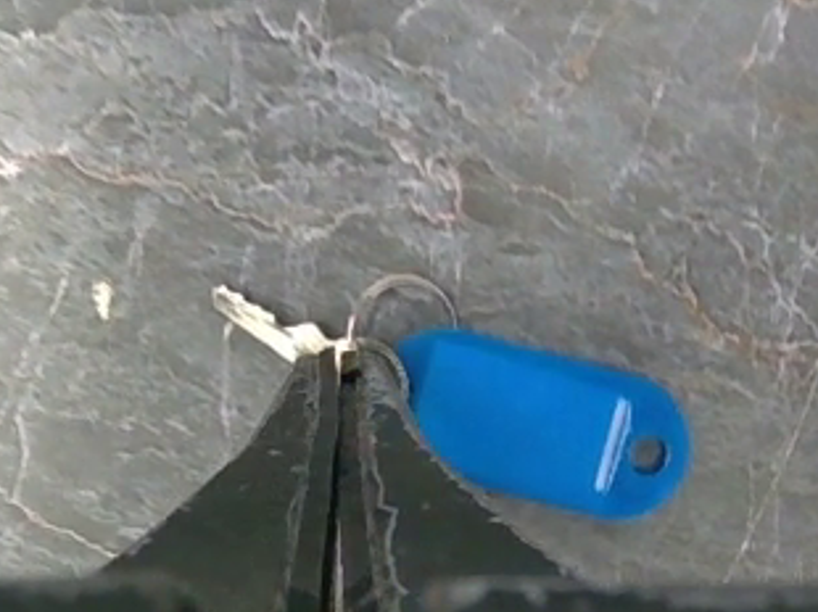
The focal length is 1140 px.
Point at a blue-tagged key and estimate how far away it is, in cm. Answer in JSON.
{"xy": [563, 431], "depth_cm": 16.0}
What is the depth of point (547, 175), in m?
0.177
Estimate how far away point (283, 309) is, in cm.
17.3
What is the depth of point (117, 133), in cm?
17.3
